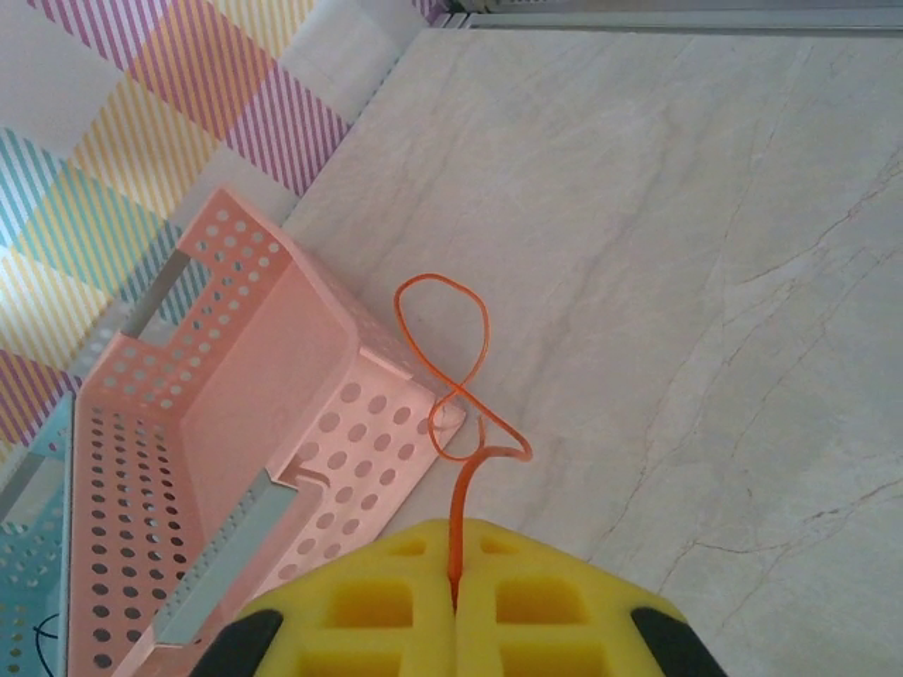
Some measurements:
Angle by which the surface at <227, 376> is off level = 1°
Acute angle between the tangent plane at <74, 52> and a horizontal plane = 89°
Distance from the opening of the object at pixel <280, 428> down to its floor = 3 inches
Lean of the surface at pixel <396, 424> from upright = 9°
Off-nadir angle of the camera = 49°
